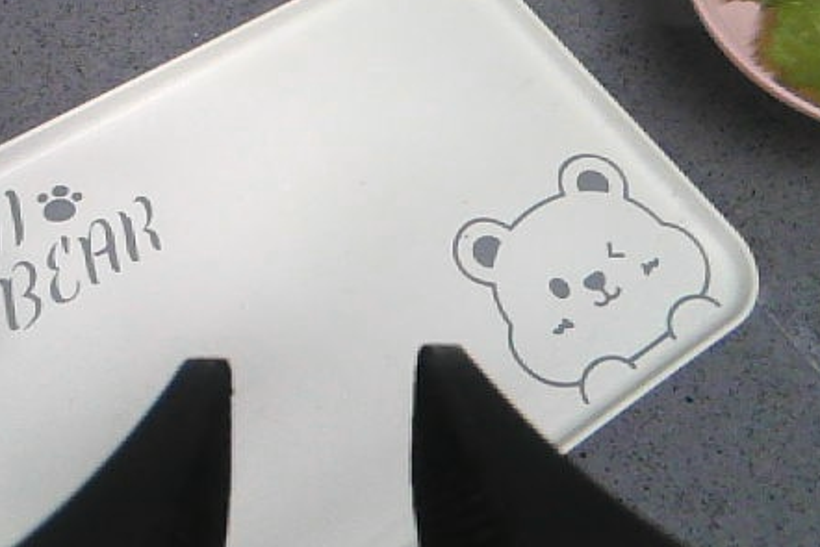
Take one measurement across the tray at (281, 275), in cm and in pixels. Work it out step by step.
Actual size: about 25.5 cm
Edges: (174, 61), (415, 542)
Apparent size = sqrt((415 - 174)^2 + (542 - 61)^2) = 538 px
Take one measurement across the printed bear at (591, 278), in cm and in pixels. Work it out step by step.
Actual size: about 8.5 cm
Edges: (539, 202), (643, 353)
Apparent size = sqrt((643 - 539)^2 + (353 - 202)^2) = 183 px
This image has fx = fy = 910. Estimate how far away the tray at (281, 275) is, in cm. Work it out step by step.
Depth = focal length * actual size / apparent size = 910 * 25.5 / 538 = 43.1 cm
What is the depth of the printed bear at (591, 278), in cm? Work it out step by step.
Depth = focal length * actual size / apparent size = 910 * 8.5 / 183 = 42.3 cm
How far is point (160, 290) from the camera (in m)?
0.419
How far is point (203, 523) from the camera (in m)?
0.093
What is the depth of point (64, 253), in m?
0.424
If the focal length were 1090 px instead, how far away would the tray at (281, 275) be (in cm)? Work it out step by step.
Depth = focal length * actual size / apparent size = 1090 * 25.5 / 538 = 51.7 cm
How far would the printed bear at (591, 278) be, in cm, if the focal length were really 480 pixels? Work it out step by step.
Depth = focal length * actual size / apparent size = 480 * 8.5 / 183 = 22.3 cm
